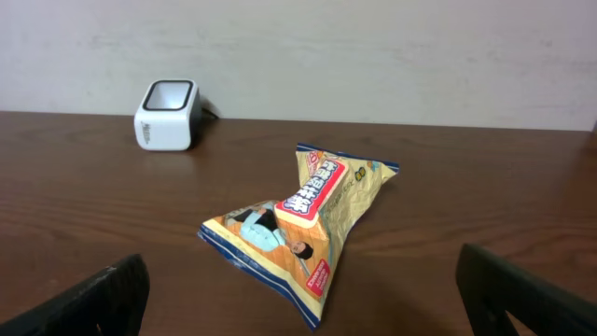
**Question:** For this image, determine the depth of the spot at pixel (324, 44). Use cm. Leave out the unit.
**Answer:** 53.6

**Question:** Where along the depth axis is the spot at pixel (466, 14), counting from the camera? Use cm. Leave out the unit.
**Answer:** 49.9

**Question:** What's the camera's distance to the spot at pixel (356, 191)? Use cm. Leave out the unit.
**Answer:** 33.8

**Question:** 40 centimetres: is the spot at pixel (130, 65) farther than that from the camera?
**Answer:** Yes

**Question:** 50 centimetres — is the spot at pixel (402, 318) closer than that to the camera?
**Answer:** Yes

